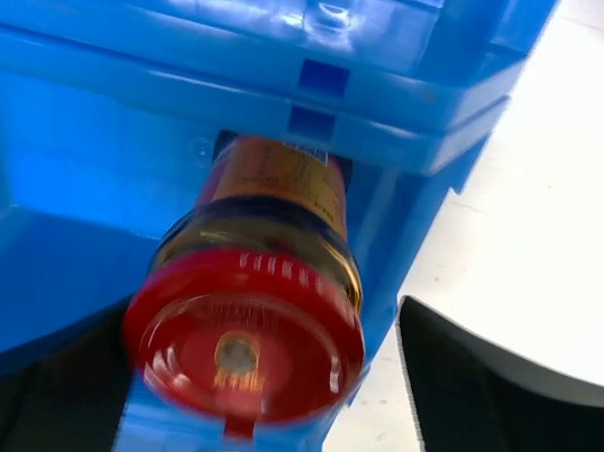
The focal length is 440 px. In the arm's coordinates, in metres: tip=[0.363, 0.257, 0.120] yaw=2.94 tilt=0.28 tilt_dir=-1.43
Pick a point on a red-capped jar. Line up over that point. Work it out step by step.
Red-capped jar: at (243, 330)
Spot straight below the gripper: (271, 304)
Offset right in the image: about -0.002 m
Offset up in the image: about 0.021 m (measured parallel to the ground, though from here the point appears below the landing spot)
Image right, in the arm's axes = (cos(yaw), sin(yaw)) = (cos(2.94), sin(2.94)) = (-0.980, 0.200)
Image up, in the arm's axes = (-sin(yaw), cos(yaw)) = (-0.200, -0.980)
Move = offset right * image right + offset up * image up = -0.002 * (-0.980, 0.200) + 0.021 * (-0.200, -0.980) = (-0.002, -0.021) m
Goal = tip + move = (0.363, 0.257) + (-0.002, -0.021) = (0.361, 0.236) m
Length of the move = sqrt((-0.002)^2 + (-0.021)^2) = 0.021 m
Lined up before the move (within 0.02 m)? 0.021 >= 0.02, so no
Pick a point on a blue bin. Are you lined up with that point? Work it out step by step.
Blue bin: at (21, 49)
Spot straight below the gripper: (271, 304)
Offset right in the image: about -0.055 m
Offset up in the image: about 0.081 m
Image right, in the arm's axes = (cos(yaw), sin(yaw)) = (cos(2.94), sin(2.94)) = (-0.980, 0.200)
Image up, in the arm's axes = (-sin(yaw), cos(yaw)) = (-0.200, -0.980)
Move = offset right * image right + offset up * image up = -0.055 * (-0.980, 0.200) + 0.081 * (-0.200, -0.980) = (0.038, -0.090) m
Goal = tip + move = (0.363, 0.257) + (0.038, -0.090) = (0.401, 0.167) m
Length of the move = sqrt(0.038^2 + (-0.090)^2) = 0.098 m
Lined up (within 0.02 m)? 0.098 >= 0.02, so no
